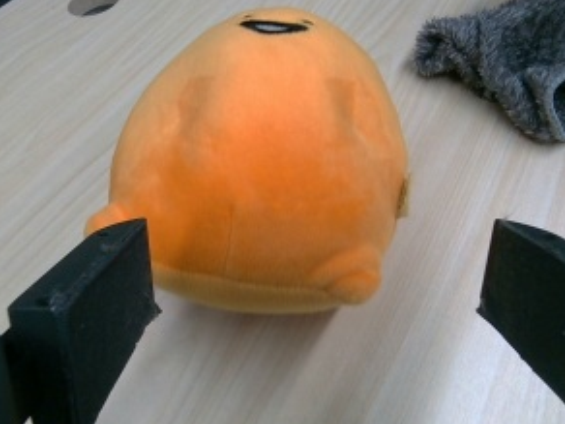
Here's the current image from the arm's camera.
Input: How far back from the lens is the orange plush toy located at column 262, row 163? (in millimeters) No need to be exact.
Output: 138 mm.
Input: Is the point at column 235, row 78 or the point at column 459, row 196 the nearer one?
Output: The point at column 235, row 78.
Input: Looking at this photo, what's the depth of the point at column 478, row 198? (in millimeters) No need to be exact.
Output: 236 mm.
